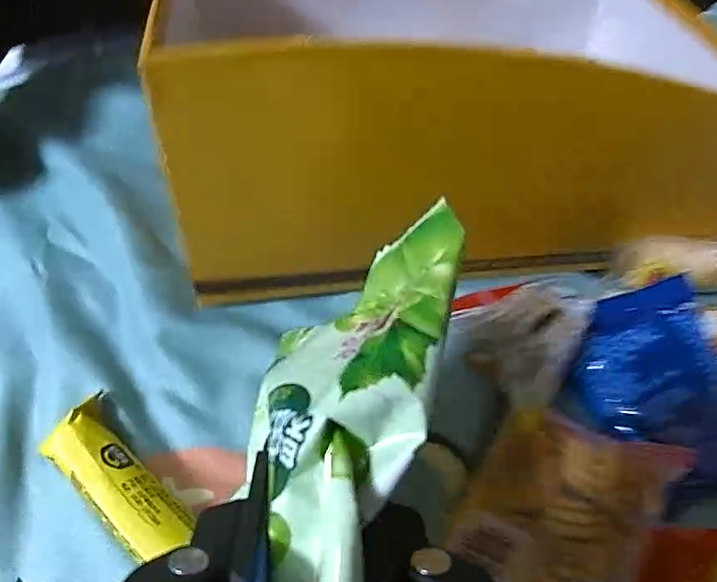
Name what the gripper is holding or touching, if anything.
A green snack packet.
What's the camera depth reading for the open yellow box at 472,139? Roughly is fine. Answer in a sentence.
It's 167 millimeters away.
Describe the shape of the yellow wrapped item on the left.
It is a narrow, elongated bar shape.
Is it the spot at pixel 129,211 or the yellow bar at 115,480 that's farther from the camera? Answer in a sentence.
The more distant is the spot at pixel 129,211.
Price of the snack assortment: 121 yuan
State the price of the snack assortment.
The snack assortment costs 121 yuan.
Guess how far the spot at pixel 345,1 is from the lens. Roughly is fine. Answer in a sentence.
It's about 327 millimeters away.
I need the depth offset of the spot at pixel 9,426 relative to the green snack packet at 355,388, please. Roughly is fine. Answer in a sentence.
It's 84 millimeters deeper.
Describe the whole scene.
A gripper holds a green packet over a light blue cloth, with an open yellow box behind it. A small yellow wrapped item lies on the left, and several other packets, including a shiny blue one, are piled on the right.
